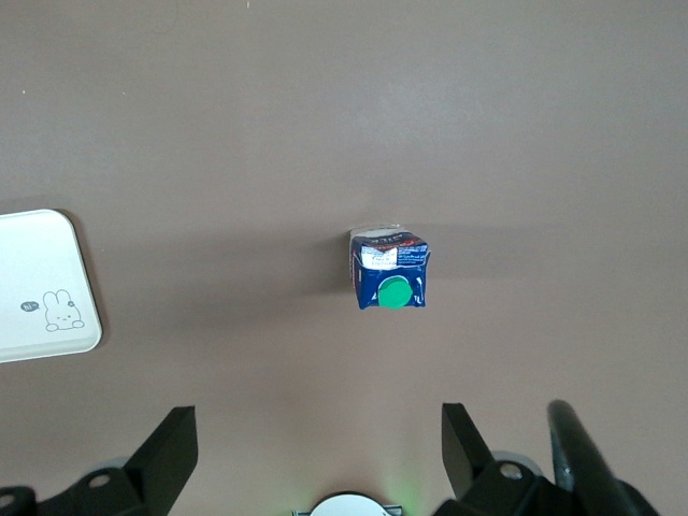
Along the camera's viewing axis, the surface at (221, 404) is 66 centimetres out.
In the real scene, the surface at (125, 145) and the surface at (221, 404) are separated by 42 centimetres, point to point.
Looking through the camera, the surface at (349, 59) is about 54 centimetres away.
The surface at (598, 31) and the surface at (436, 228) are 32 centimetres apart.
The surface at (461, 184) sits 58 centimetres from the camera.
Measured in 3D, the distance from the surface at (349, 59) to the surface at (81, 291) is 51 centimetres.
